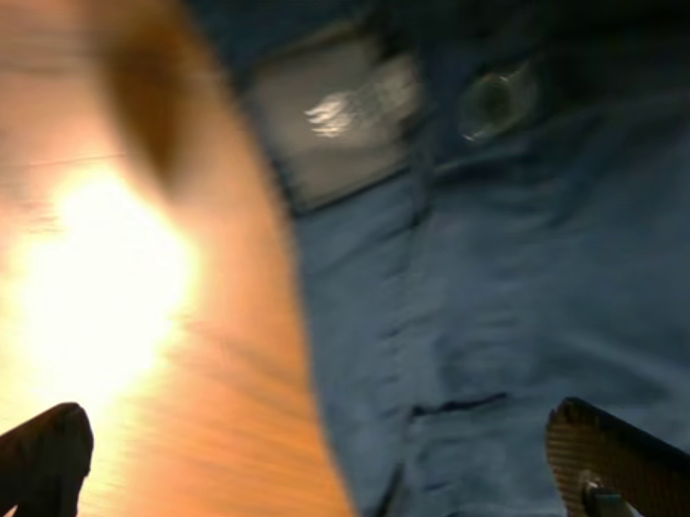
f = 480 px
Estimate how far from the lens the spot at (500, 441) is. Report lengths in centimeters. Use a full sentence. Seen from the camera, the spot at (500, 441) lies at a depth of 21 cm.
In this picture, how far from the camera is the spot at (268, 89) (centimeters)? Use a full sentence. From the lens, the spot at (268, 89) is about 12 cm away.
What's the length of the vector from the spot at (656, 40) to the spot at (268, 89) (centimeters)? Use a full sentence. A string stretched from the spot at (656, 40) to the spot at (268, 89) would measure 11 cm.
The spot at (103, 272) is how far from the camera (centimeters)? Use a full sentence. The spot at (103, 272) is at a depth of 13 cm.
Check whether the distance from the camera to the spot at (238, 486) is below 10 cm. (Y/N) N.
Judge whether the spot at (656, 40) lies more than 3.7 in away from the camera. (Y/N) Y.
